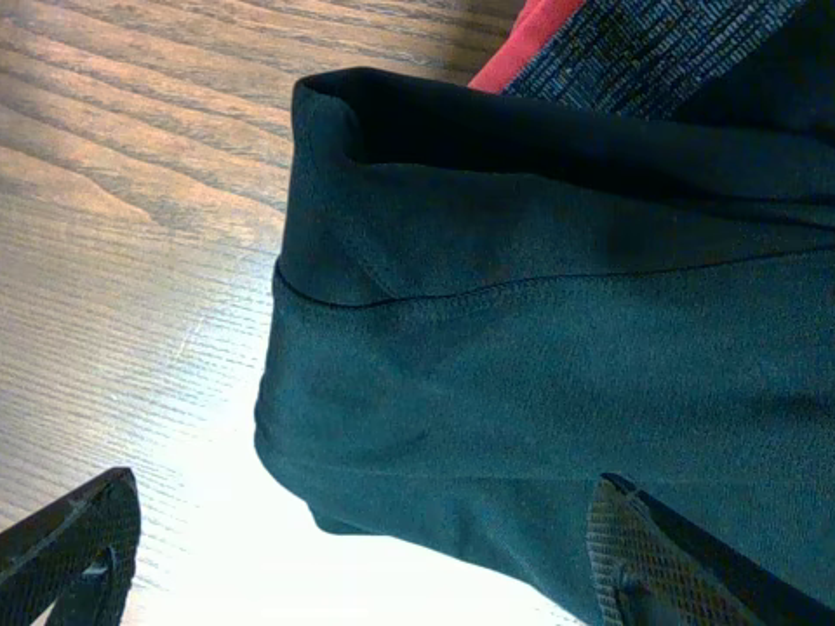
How far does the black fabric near <597, 294> sit from the gripper fingertips?
A. 0.7 inches
B. 2.0 inches
C. 1.1 inches
D. 3.4 inches
D

